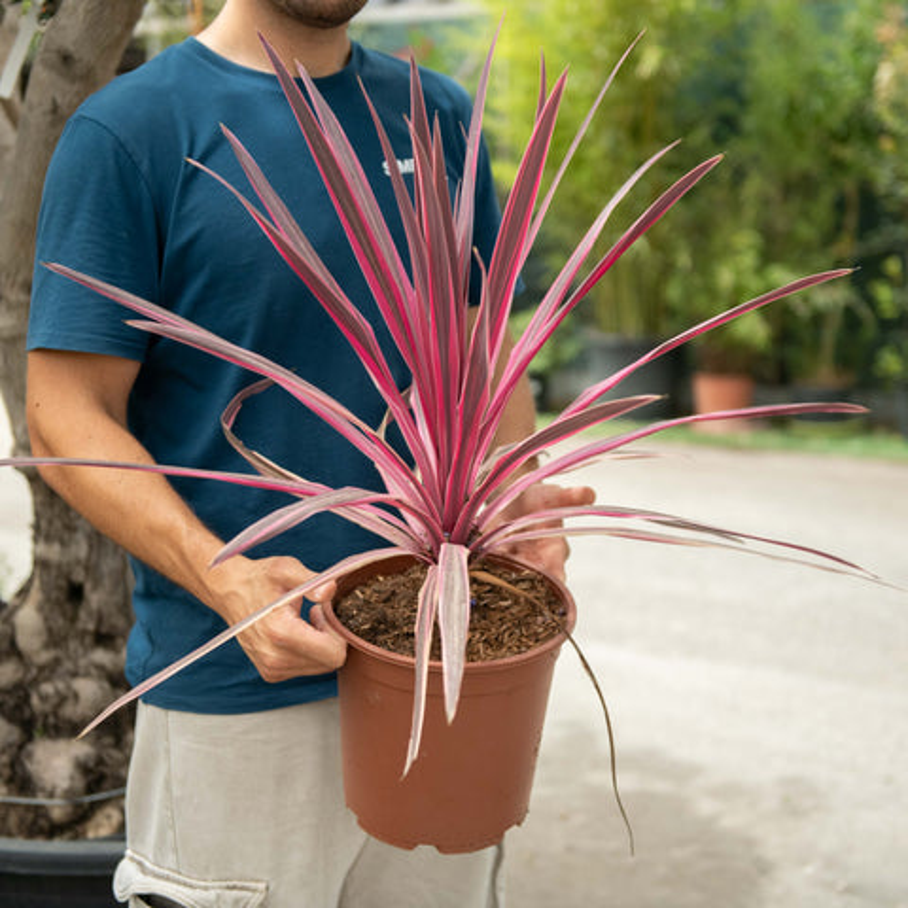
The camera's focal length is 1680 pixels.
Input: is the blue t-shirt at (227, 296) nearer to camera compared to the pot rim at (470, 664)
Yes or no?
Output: no
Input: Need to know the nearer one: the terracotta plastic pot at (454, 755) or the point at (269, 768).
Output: The terracotta plastic pot at (454, 755) is nearer.
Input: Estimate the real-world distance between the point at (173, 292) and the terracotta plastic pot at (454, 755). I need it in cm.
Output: My estimate is 56.1 cm.
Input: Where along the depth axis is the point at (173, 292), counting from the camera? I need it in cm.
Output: 170.9 cm, roughly.
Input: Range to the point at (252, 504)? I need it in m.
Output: The depth is 1.753 m.
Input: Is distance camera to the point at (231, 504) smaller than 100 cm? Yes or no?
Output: no
